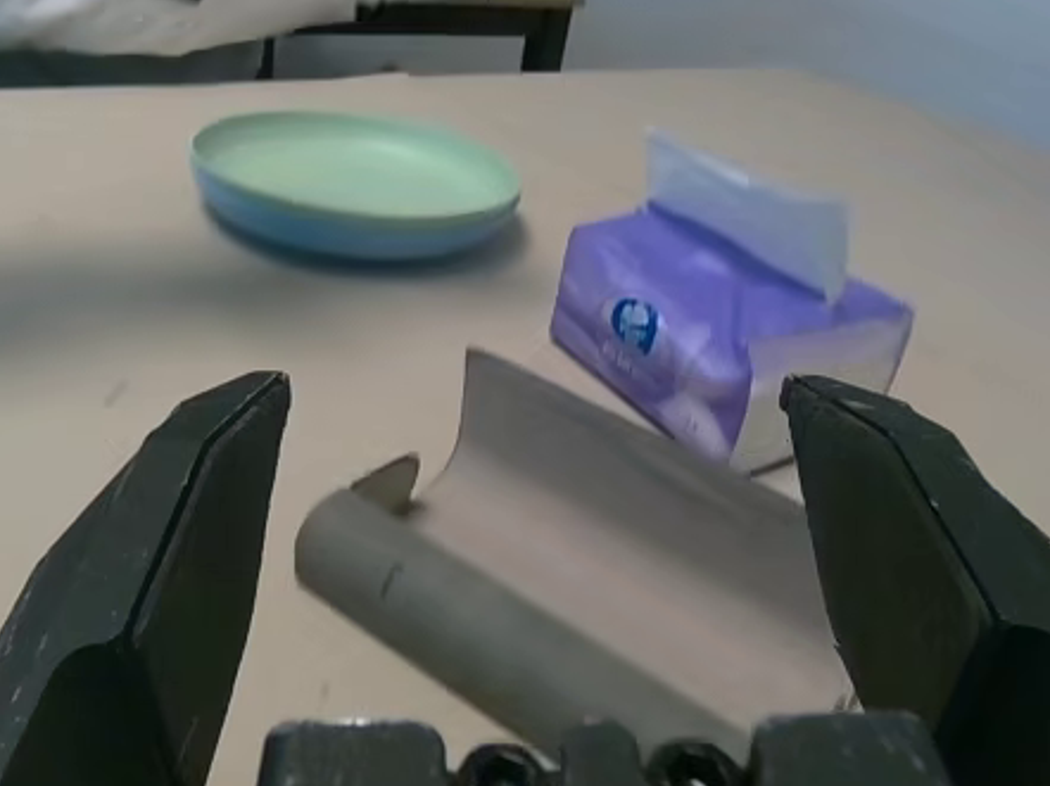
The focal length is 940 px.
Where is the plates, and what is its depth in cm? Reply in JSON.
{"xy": [357, 186], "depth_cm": 54.9}
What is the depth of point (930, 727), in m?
0.083
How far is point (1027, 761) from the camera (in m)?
0.076
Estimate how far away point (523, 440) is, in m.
0.312
